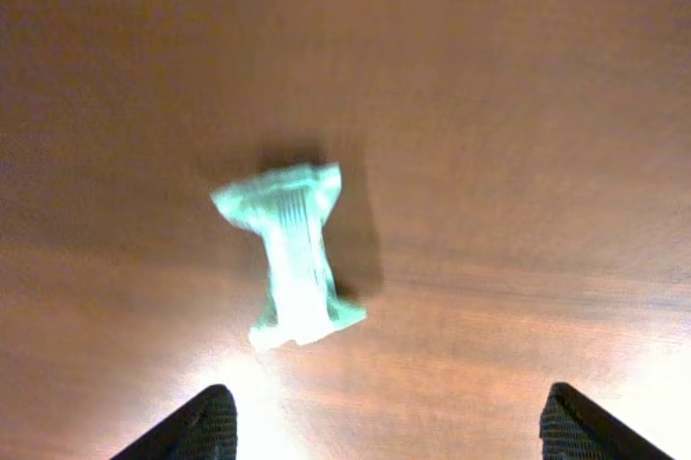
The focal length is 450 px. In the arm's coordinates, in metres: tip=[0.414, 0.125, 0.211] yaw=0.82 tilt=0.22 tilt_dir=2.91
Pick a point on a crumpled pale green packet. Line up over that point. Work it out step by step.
Crumpled pale green packet: at (294, 255)
Spot straight below the gripper: (441, 218)
Offset right in the image ≈ -0.088 m
Offset up in the image ≈ -0.019 m
Image right, in the arm's axes = (cos(yaw), sin(yaw)) = (cos(0.82), sin(0.82)) = (0.682, 0.731)
Image up, in the arm's axes = (-sin(yaw), cos(yaw)) = (-0.731, 0.682)
Move = offset right × image right + offset up × image up = -0.088 × (0.682, 0.731) + (-0.019) × (-0.731, 0.682) = (-0.046, -0.077) m
Goal = tip + move = (0.414, 0.125) + (-0.046, -0.077) = (0.368, 0.048) m
Distance to move = √((-0.046)² + (-0.077)²) = 0.090 m
Lined up to begin with (within 0.02 m)? 0.090 ≥ 0.02, so no
